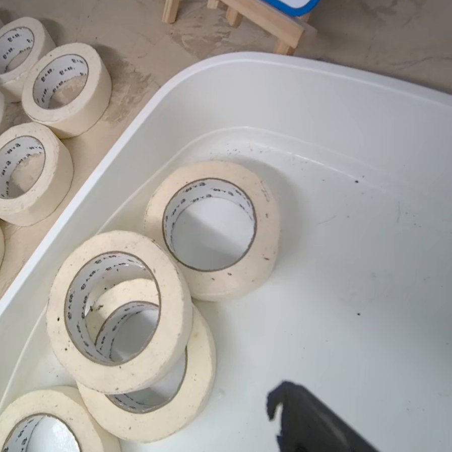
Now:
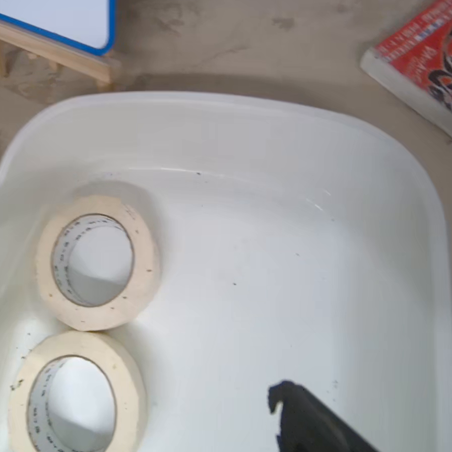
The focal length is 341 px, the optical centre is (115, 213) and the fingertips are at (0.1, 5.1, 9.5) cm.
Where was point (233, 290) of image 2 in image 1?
[354, 317]
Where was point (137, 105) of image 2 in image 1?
[319, 77]
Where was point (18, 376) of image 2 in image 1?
[98, 301]
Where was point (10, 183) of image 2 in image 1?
[149, 123]
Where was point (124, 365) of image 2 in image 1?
[206, 337]
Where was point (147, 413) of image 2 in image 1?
[210, 396]
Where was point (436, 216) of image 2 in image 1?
out of view
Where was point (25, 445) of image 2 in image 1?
[85, 365]
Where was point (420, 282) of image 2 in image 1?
out of view
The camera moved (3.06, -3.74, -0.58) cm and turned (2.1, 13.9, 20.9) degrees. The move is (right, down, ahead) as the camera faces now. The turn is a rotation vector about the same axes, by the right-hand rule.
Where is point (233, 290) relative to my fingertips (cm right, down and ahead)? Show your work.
In image 1: (354, 317)
Lens distortion: small
Corrected for the turn = (354, 317) rotated by (-2.1, -13.9, -20.9) degrees = (269, 249)
Disparity in y = 249 - 290 = -41 px
Pixels from centre = 249 - 213 = 36 px
Depth = (focal length · move down - pixels from centre · move ahead) / disparity = (341 · (-3.74) - 36 · (-0.58)) / (-41) = (-1275.34 - (-20.88)) / (-41) = -1254.46 / (-41) = 30.6 cm
Right of the camera ≈ 10.7 cm
Down from the camera ≈ 6.5 cm
From the fingertips = (right, down, depth) - fingertips = (10.7, 6.5, 30.6) - (0.1, 5.1, 9.5) = (10.6, 1.4, 21.1) cm
Between the fingers? no
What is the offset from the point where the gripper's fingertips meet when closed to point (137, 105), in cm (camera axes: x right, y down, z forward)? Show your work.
In image 1: (319, 77)
Lens distortion: small
Corrected for the turn = (319, 77) rotated by (-2.1, -13.9, -20.9) degrees = (167, 59)
Disparity in y = 59 - 105 = -46 px
Pixels from centre = 59 - 213 = -154 px
Depth = (focal length · move down - pixels from centre · move ahead) / disparity = (341 · (-3.74) - (-154) · (-0.58)) / (-46) = (-1275.34 - 89.32) / (-46) = -1364.66 / (-46) = 29.7 cm
Right of the camera ≈ 1.9 cm
Down from the camera ≈ -8.8 cm
From the fingertips = (right, down, depth) - fingertips = (1.9, -8.8, 29.7) - (0.1, 5.1, 9.5) = (1.8, -13.9, 20.2) cm
Between the fingers? no
